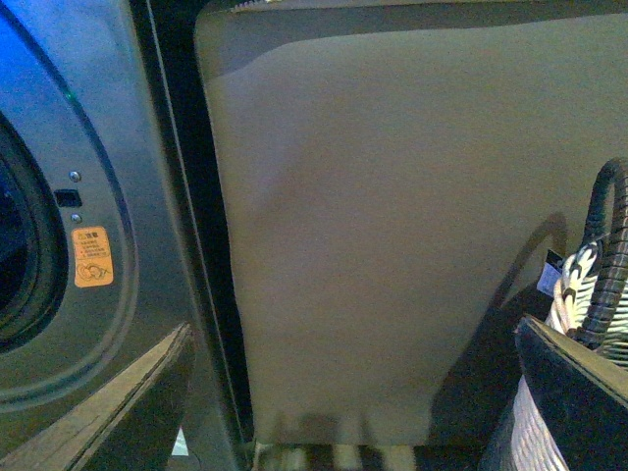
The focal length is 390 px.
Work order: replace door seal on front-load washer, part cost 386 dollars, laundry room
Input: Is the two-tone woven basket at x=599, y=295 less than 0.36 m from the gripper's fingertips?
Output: Yes.
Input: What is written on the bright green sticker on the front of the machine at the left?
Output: The sticker on the machine's front is orange, not green.
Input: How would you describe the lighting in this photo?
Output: The lighting is dim, with the lower part of the scene especially dark.
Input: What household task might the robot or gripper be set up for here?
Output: Possibly doing laundry
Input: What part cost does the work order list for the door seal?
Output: 386 dollars
